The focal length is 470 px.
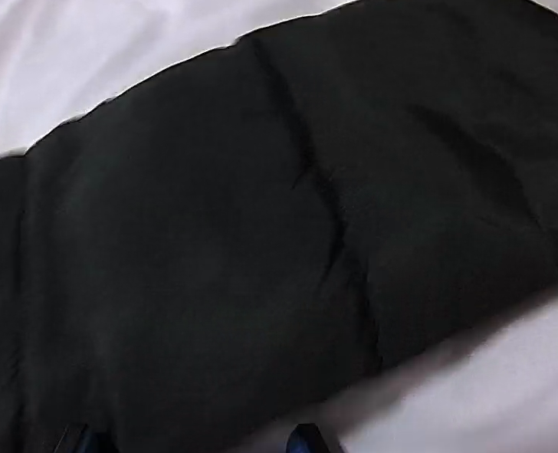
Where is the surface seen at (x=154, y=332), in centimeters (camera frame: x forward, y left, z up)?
(11.0, 3.0, -2.6)

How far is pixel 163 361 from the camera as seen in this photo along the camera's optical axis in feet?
0.35

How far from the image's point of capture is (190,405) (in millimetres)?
100

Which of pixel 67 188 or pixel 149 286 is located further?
pixel 67 188

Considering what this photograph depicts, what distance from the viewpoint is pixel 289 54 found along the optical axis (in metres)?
0.14

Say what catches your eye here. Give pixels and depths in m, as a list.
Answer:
- outstretched sleeve [230,234]: 0.118 m

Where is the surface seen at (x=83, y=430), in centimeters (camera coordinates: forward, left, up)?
(9.6, 4.5, -4.7)

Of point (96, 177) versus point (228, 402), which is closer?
point (228, 402)

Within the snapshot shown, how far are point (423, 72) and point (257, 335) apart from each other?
87mm

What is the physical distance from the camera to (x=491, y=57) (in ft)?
0.41

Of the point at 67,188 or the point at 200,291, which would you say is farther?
the point at 67,188

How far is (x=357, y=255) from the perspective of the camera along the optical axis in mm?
109

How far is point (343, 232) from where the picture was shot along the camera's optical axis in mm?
112

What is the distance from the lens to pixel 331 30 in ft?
0.47

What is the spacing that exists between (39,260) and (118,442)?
0.06 metres

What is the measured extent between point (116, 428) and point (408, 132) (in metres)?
0.10

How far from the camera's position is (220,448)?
0.318ft

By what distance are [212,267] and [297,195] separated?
2.8 centimetres
